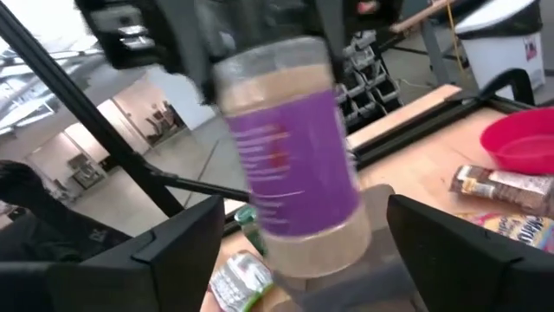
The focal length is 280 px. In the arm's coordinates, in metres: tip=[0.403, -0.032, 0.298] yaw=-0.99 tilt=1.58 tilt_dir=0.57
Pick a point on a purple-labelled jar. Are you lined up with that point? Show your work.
Purple-labelled jar: at (290, 152)
Going straight down, the gripper lands at: (305, 205)
Gap right in the image ≈ 0.006 m (measured in the arm's xy plane; from this camera angle, the point appears left of the landing spot)
Gap up in the image ≈ 0.001 m
Image right, in the arm's axes = (cos(yaw), sin(yaw)) = (cos(-0.99), sin(-0.99)) = (0.549, -0.836)
Image up, in the arm's axes = (-sin(yaw), cos(yaw)) = (0.836, 0.549)
Move = gap right * image right + gap up * image up = 0.006 * (0.549, -0.836) + 0.001 * (0.836, 0.549) = (0.004, -0.004) m
Target = tip + move = (0.403, -0.032) + (0.004, -0.004) = (0.407, -0.036) m
Length of the move = sqrt(0.004^2 + (-0.004)^2) = 0.006 m
Lined up (within 0.02 m)? 0.006 < 0.02, so yes
